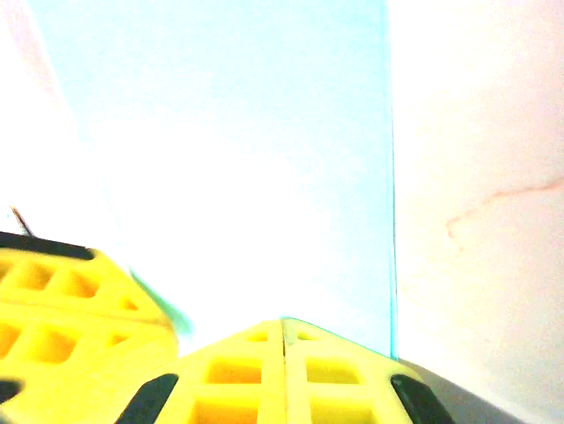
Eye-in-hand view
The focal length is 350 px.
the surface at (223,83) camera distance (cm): 7.2
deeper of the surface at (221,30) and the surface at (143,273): surface at (143,273)
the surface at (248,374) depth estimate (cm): 7.3
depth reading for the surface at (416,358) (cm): 6.7
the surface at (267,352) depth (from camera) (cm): 7.2
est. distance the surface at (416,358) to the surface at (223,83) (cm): 6.8
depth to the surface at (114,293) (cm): 10.4
